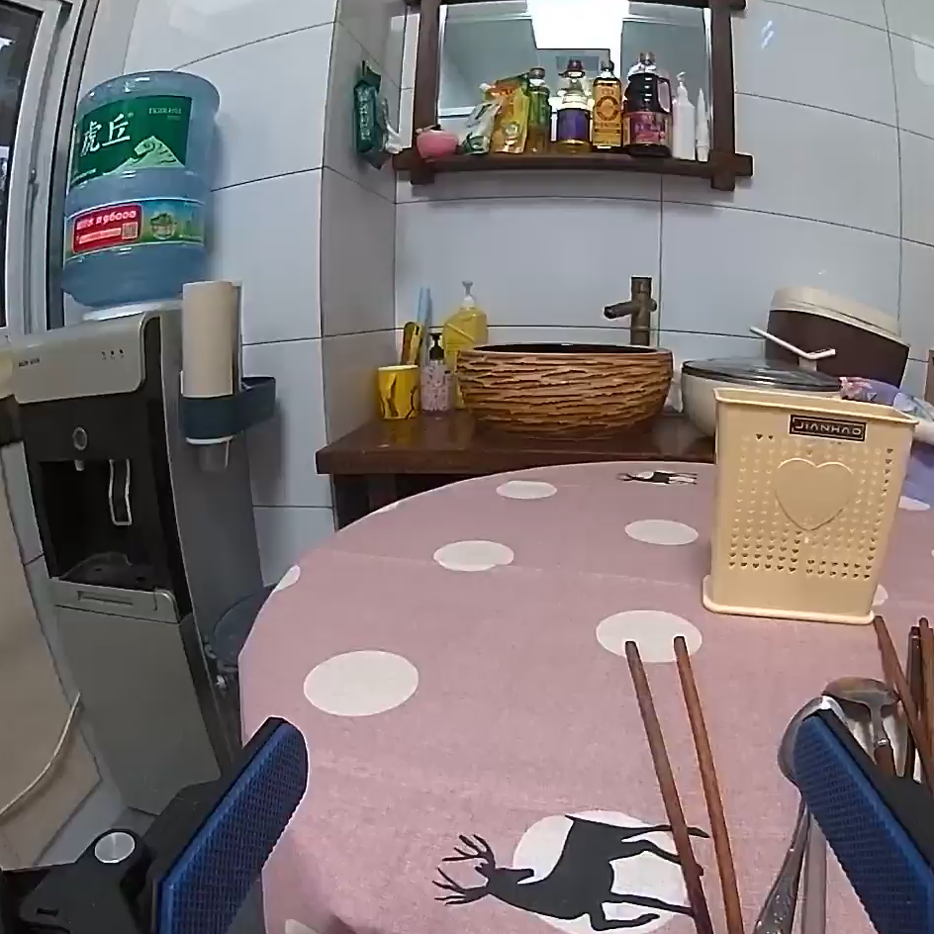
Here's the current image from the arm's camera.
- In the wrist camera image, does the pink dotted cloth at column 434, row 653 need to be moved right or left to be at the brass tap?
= right
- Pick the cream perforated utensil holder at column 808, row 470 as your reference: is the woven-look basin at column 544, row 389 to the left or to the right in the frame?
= left
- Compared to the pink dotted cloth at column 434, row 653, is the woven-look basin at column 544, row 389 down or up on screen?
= up
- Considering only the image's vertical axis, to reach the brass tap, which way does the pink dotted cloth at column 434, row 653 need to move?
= up
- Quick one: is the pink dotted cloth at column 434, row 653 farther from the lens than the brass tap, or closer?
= closer
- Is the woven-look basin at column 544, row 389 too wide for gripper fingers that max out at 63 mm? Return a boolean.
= true
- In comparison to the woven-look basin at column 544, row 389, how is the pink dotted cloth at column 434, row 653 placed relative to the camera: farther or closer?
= closer
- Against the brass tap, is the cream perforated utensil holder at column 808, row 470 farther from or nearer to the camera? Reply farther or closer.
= closer
